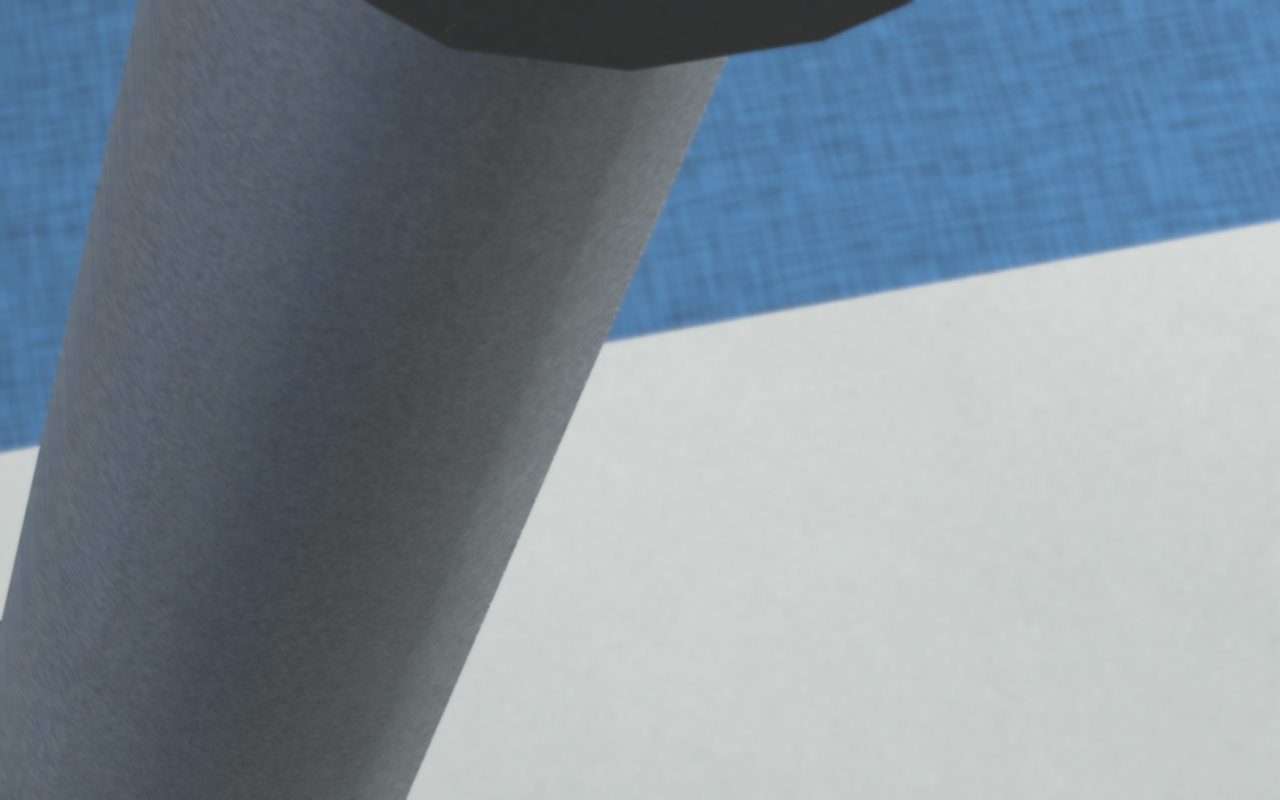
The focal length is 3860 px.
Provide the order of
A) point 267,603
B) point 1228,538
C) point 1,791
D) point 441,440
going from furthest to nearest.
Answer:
point 1228,538, point 1,791, point 267,603, point 441,440

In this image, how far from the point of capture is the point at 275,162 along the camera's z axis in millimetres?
444

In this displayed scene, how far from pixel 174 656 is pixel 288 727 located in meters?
0.021

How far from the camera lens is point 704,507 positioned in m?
0.900

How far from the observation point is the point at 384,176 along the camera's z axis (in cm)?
43.7

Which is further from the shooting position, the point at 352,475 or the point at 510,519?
the point at 510,519

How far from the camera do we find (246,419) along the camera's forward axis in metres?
0.484

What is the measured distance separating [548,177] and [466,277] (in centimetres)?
2.0

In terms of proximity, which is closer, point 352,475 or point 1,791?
point 352,475

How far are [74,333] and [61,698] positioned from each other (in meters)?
0.069

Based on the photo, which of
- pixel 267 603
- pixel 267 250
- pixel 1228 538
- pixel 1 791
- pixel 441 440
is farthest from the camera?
pixel 1228 538

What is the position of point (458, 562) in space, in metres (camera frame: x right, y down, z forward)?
(-0.024, 0.022, 0.519)

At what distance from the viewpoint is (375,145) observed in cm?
43.3

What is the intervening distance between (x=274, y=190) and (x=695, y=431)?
467 millimetres

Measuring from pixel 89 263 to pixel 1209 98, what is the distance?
1.629 meters

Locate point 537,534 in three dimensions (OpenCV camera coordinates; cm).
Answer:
(-2.4, 3.1, 89.6)

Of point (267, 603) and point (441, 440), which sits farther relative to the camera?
point (267, 603)

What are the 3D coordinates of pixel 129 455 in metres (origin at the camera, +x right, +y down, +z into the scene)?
(-0.067, 0.007, 0.507)

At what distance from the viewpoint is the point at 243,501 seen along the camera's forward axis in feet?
1.632

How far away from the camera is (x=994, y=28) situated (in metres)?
2.109

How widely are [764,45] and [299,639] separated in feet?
0.510

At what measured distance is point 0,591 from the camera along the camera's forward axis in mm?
889

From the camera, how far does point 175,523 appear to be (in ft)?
1.674
